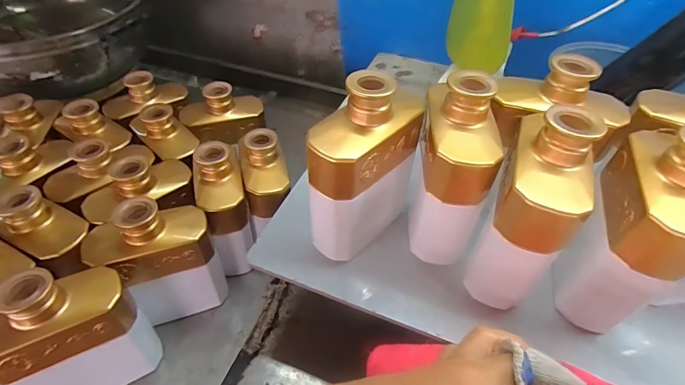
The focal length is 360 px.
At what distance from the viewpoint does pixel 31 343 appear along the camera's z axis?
0.278 metres

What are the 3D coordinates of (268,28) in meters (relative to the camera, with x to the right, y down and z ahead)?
(-0.142, -0.318, 0.703)

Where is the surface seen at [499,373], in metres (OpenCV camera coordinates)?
(0.088, 0.102, 0.204)

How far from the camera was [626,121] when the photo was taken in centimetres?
30.0

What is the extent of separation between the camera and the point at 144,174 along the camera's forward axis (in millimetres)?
373

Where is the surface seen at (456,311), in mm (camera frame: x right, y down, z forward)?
(106, 111, 338)

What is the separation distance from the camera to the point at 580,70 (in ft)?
0.988

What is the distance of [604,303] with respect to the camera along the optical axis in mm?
288

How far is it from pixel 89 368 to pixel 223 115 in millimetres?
327

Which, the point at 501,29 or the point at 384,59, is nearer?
the point at 501,29

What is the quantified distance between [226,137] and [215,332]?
258 mm

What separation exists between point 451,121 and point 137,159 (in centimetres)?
32.2

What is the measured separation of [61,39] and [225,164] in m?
0.377

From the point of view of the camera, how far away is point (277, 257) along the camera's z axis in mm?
358

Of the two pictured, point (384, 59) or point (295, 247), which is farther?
point (384, 59)

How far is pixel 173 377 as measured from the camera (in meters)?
0.386

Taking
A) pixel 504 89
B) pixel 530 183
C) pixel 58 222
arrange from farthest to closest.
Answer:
pixel 58 222, pixel 504 89, pixel 530 183

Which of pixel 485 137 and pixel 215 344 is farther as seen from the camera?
pixel 215 344

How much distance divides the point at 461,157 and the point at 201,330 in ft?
1.148

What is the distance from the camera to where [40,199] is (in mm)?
339

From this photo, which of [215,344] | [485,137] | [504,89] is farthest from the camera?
[215,344]

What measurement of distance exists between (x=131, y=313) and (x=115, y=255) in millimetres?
57

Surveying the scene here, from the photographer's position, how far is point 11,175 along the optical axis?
385 mm
